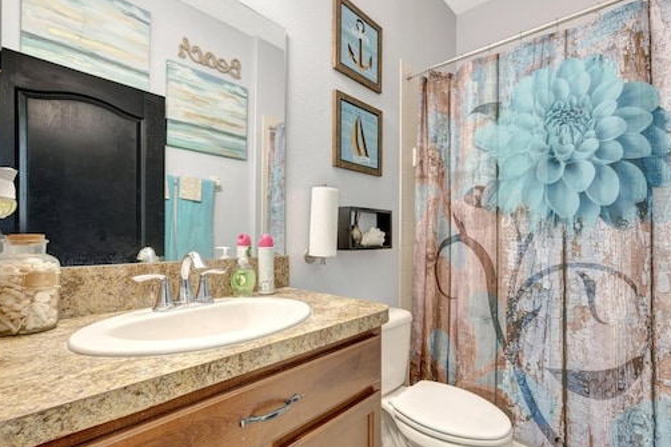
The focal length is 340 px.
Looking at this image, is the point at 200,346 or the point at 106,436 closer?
the point at 106,436

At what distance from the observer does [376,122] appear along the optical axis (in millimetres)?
1704

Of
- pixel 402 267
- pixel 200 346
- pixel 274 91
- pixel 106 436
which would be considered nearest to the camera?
pixel 106 436

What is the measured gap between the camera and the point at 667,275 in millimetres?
1087

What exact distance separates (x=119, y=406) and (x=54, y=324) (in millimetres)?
425

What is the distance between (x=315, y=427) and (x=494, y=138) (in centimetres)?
141

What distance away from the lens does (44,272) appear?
77 centimetres

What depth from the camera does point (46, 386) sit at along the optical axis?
498 millimetres

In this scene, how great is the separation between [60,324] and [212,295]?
36 centimetres

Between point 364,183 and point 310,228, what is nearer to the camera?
point 310,228

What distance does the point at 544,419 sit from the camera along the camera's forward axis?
1.33m

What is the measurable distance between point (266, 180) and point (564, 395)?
147cm

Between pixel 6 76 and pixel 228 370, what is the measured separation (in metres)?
0.81

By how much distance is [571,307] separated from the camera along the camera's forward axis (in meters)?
1.28

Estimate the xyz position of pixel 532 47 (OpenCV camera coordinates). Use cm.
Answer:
(87, -76, 144)

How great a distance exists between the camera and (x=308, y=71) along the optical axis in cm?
143

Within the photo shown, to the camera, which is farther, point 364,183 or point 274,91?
point 364,183

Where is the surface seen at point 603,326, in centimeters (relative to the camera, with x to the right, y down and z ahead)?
(105, 40, 120)

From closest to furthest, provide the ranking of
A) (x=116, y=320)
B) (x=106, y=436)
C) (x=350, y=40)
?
(x=106, y=436) < (x=116, y=320) < (x=350, y=40)

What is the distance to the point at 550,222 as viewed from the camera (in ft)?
4.43

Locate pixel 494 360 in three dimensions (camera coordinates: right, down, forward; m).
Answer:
(0.75, 0.65, 1.50)

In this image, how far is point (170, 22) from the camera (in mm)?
1069

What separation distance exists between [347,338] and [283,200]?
66 centimetres
